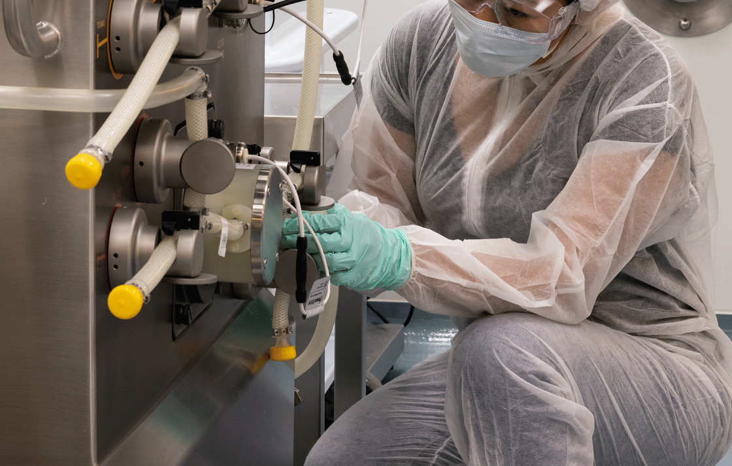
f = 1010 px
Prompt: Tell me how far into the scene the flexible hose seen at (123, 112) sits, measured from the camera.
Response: about 105.5 cm

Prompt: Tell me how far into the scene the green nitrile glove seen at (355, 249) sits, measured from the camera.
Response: about 149.7 cm

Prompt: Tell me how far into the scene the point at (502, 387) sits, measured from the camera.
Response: about 154.5 cm

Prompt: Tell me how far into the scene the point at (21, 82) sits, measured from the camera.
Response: about 109.2 cm

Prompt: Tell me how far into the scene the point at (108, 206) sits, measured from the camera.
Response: about 113.6 cm

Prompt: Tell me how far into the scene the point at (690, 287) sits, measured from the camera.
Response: about 180.9 cm

